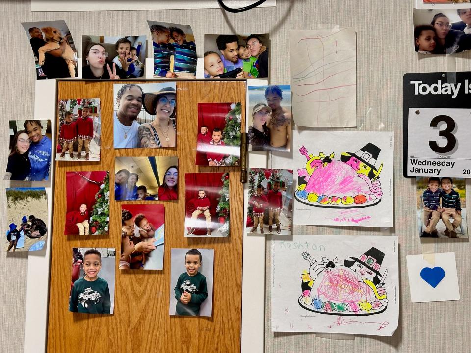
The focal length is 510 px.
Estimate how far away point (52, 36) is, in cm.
118.5
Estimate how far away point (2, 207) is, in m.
1.206
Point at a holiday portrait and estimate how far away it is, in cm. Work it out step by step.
Pixel: (92, 280)
Edge pixels: (90, 313), (94, 247)
Span in the image = √((94 − 90)² + (313 − 247)²) = 66 px
Physical span ≈ 15.0 cm
Distance from the camera = focal length × physical span ÷ span in the image = 510 × 15.0 ÷ 66 = 115.9 cm
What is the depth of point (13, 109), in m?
1.208
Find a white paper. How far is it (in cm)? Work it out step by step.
Pixel: (335, 284)
Edge pixels: (271, 283), (398, 285)
Span in the image = √((398 − 271)² + (285 − 283)²) = 127 px
Physical span ≈ 28.2 cm
Distance from the camera = focal length × physical span ÷ span in the image = 510 × 28.2 ÷ 127 = 113.2 cm
